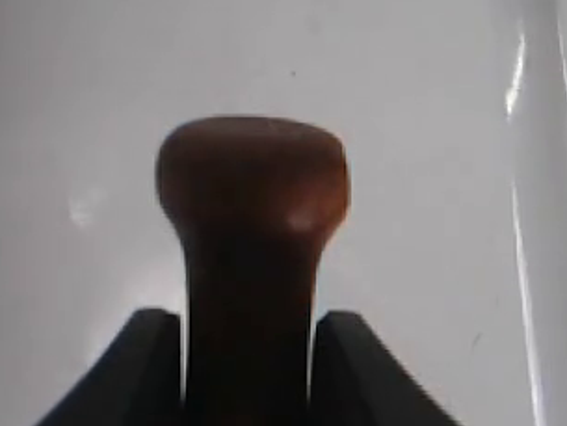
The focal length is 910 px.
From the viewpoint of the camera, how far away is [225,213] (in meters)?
0.106

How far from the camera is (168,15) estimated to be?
188 mm

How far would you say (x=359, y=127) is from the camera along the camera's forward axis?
219 mm

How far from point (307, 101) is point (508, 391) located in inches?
4.45

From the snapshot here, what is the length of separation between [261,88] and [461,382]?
107mm

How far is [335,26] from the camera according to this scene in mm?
208

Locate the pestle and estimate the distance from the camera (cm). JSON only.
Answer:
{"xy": [251, 192], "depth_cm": 10.6}

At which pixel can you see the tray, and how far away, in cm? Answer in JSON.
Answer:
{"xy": [13, 38], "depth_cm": 17.4}

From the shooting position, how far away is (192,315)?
0.113 meters

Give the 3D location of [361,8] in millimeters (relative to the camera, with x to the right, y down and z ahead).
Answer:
(18, -47, 210)

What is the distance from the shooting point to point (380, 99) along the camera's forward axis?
0.220 m

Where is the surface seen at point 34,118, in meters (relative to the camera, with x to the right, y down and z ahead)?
(-0.050, -0.019, 0.180)

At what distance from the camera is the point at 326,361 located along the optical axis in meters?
0.105

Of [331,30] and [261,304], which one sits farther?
[331,30]

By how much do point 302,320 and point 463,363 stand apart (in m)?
0.154

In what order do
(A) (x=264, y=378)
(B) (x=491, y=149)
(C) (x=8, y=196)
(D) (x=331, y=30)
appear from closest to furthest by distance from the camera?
1. (A) (x=264, y=378)
2. (C) (x=8, y=196)
3. (D) (x=331, y=30)
4. (B) (x=491, y=149)

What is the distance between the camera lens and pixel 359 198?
0.225 m

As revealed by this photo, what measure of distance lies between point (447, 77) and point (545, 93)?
0.032 meters

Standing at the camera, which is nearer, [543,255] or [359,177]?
[359,177]
